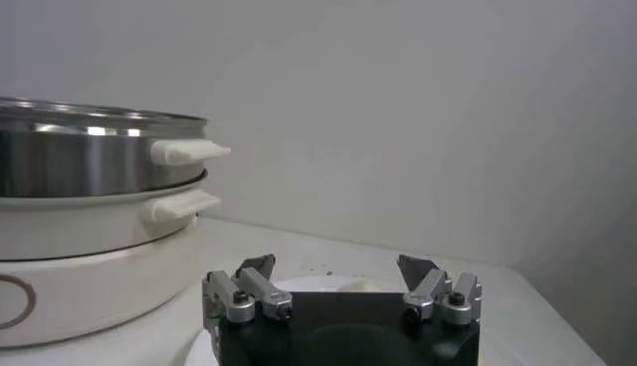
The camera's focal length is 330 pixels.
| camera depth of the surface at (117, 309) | 332 millimeters |
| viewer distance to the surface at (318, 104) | 627 millimeters |
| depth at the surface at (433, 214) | 621 millimeters |
